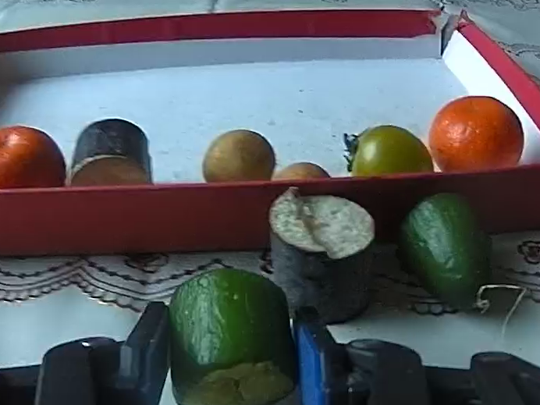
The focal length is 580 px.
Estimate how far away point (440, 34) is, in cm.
37.4
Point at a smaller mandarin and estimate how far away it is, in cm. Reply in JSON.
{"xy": [474, 134], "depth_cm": 23.7}
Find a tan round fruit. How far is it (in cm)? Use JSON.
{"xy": [239, 155], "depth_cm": 23.9}
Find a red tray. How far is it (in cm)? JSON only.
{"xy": [387, 63], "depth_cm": 37.3}
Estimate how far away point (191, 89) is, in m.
0.346
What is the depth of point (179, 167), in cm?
27.5
